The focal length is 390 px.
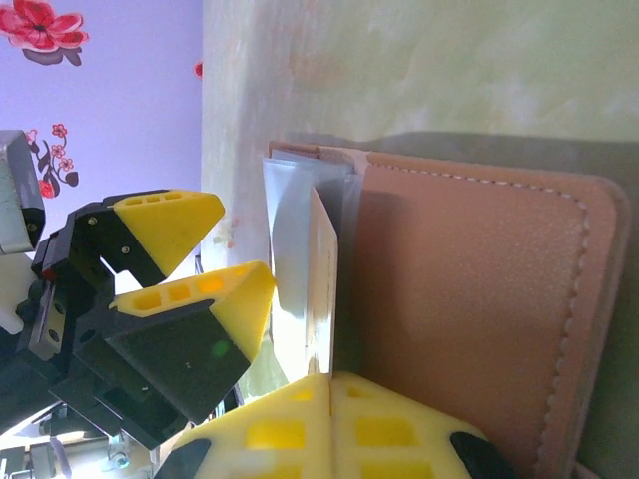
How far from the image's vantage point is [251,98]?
263 millimetres

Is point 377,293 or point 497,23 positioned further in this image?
point 377,293

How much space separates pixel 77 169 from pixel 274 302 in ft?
1.90

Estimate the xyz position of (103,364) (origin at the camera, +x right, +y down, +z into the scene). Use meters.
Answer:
(-0.079, 0.045, 0.138)

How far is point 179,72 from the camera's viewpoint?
0.63 m

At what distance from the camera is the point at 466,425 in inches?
2.60

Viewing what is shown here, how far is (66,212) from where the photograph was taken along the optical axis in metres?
0.62

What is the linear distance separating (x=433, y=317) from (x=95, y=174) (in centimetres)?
67.8

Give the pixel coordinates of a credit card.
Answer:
[324,269]

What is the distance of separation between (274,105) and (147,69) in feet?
1.70

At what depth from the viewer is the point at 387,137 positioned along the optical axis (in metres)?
0.10

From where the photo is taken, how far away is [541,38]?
0.204 feet

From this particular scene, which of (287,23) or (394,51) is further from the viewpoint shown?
(287,23)

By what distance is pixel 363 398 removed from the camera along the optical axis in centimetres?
7.7

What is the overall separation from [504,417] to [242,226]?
254mm

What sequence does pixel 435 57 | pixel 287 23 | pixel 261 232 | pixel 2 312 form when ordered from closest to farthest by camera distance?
pixel 435 57, pixel 2 312, pixel 287 23, pixel 261 232

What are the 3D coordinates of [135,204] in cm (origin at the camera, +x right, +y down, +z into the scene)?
(-11.5, -2.2, 23.7)

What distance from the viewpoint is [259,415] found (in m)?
0.07
